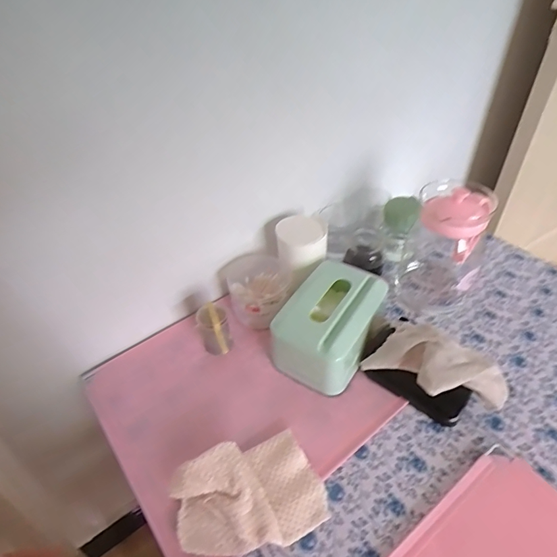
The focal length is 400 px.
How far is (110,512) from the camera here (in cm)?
87.5

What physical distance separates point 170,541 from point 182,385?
199 millimetres

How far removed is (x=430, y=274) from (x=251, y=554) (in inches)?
20.92

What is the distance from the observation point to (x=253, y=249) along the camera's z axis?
72.2 cm

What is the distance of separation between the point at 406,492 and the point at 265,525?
6.86 inches

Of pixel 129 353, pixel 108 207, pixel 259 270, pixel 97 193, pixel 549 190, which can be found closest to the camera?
pixel 97 193

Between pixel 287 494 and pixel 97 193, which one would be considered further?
pixel 287 494

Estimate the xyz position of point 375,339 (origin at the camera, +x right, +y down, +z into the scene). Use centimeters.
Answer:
(14.3, 8.9, 58.1)

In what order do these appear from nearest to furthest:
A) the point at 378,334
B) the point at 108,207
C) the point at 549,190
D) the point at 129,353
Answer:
the point at 108,207 → the point at 378,334 → the point at 129,353 → the point at 549,190

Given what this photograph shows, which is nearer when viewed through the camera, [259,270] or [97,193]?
[97,193]

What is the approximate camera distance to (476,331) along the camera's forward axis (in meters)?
0.650

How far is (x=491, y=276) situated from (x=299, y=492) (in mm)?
530

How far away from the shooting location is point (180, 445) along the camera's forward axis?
20.85 inches

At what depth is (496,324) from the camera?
66.0 centimetres

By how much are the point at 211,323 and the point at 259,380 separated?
11.3 centimetres

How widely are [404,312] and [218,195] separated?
0.372 metres

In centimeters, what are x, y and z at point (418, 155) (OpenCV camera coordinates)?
(29.7, -26.1, 84.0)

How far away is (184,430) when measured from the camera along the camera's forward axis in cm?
54.5

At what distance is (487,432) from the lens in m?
0.524

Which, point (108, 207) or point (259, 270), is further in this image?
point (259, 270)

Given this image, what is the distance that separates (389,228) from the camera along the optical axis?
2.618 ft

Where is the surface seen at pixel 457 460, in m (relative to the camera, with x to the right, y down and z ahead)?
(0.226, 0.230, 0.499)

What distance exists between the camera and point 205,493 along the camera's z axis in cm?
46.9
